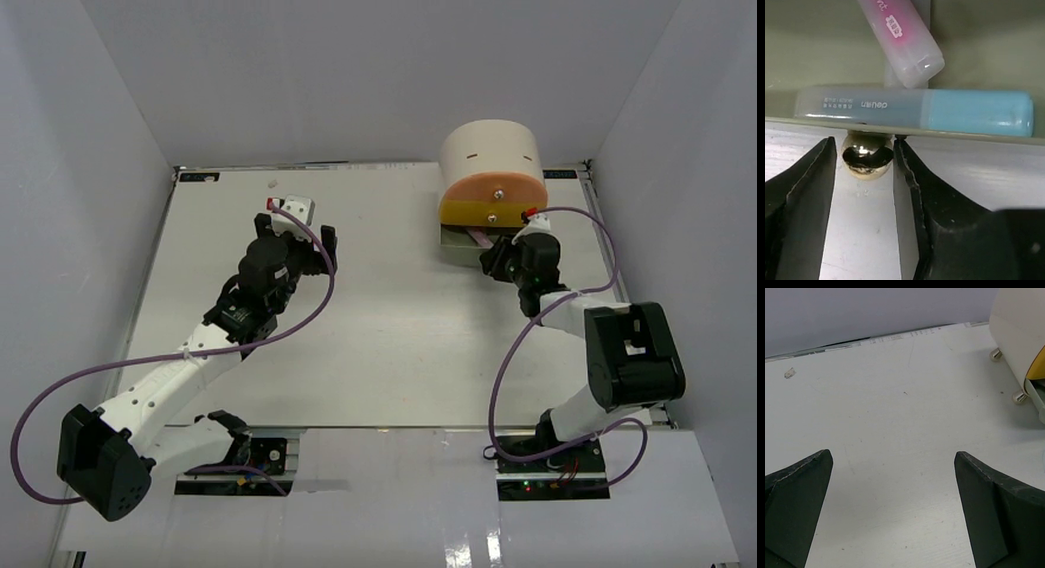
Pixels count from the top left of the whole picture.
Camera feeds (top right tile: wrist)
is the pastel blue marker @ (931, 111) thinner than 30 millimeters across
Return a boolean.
True

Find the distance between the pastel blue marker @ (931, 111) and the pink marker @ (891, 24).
46 millimeters.

